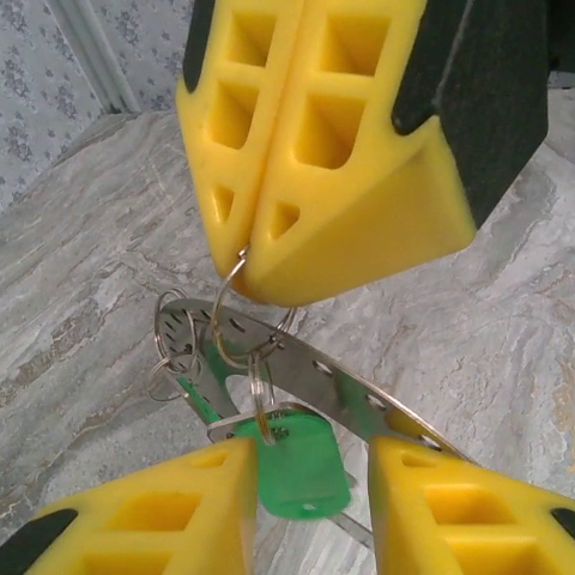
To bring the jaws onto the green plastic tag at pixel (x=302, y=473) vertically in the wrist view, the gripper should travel 1 cm down.
